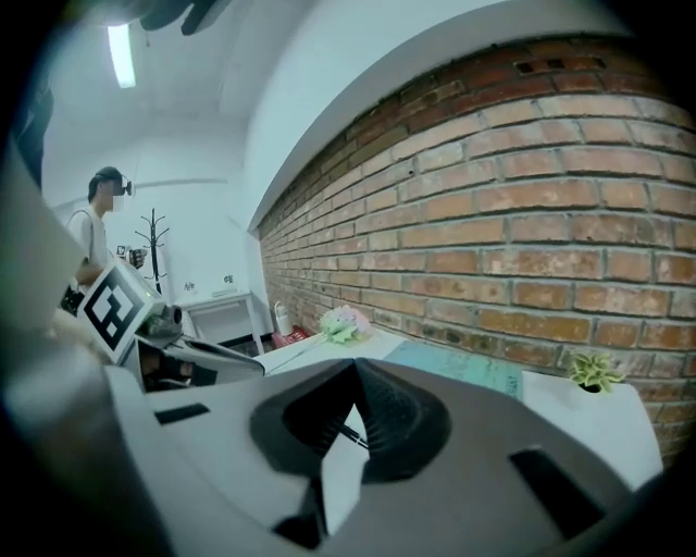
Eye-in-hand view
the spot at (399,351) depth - 32.3 cm
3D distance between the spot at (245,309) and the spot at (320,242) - 159.8 cm
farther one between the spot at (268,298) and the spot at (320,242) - the spot at (268,298)
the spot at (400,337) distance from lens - 44.3 cm
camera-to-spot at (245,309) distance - 171.0 cm
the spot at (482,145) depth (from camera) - 22.1 cm
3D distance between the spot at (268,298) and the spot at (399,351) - 194.9 cm
